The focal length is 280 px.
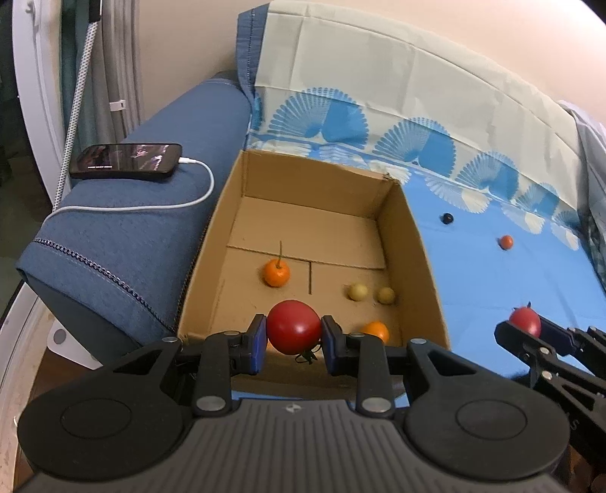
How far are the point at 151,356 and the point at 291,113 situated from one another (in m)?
0.73

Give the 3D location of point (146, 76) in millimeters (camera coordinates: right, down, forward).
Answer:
(-550, -650, 782)

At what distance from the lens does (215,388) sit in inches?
2.61

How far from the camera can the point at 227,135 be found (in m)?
0.50

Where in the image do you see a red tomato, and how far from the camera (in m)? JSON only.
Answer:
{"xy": [294, 327], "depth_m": 0.135}

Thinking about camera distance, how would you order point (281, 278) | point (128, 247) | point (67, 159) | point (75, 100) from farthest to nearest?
point (67, 159) → point (75, 100) → point (281, 278) → point (128, 247)

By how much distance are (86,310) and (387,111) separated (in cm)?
78.1

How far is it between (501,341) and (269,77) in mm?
739

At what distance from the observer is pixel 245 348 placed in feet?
0.34

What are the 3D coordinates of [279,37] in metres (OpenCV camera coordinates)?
(-0.041, -0.556, 0.570)

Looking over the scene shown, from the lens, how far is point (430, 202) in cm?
67.5

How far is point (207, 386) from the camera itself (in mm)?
67

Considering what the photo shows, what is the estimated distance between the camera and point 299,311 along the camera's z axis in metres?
0.14

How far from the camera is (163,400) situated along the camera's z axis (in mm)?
57

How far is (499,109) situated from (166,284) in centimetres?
97.0

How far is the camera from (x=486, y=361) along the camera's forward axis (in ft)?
1.27

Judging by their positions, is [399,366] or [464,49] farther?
[464,49]

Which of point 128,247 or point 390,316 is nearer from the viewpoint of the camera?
point 128,247
